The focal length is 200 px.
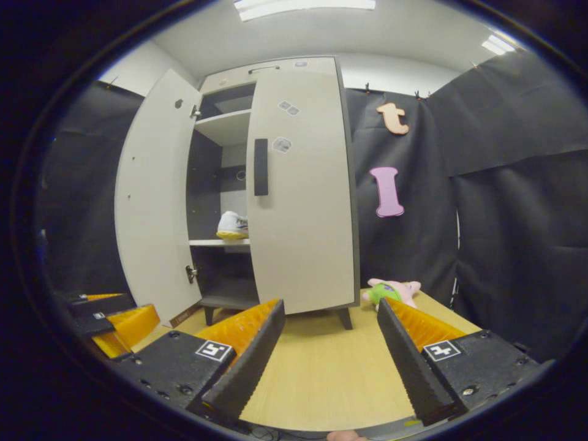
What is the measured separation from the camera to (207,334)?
0.089 meters

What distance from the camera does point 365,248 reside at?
3.066 ft

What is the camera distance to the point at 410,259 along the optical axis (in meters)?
0.906

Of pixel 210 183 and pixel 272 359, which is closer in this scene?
pixel 272 359

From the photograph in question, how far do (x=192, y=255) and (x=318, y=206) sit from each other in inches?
16.82

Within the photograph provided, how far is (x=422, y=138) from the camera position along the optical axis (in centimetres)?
89.2

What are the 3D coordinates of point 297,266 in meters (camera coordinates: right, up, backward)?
(0.008, -0.129, -0.480)

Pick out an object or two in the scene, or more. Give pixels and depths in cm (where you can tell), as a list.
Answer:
- wooden table [326,380]
- shoe cabinet [296,184]: 46.7 cm

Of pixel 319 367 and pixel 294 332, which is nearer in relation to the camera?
pixel 319 367

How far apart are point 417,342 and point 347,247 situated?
419 millimetres

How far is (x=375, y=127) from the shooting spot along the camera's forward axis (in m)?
0.927

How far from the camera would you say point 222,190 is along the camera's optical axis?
0.802 m

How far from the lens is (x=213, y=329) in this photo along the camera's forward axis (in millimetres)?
95

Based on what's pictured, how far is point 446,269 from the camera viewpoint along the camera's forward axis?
0.862 meters

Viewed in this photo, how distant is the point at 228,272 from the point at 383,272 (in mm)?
774

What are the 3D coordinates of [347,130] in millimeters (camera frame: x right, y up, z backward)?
(134, 277, -465)

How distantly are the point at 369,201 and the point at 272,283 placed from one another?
0.685 metres

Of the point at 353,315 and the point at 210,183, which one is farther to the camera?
the point at 210,183
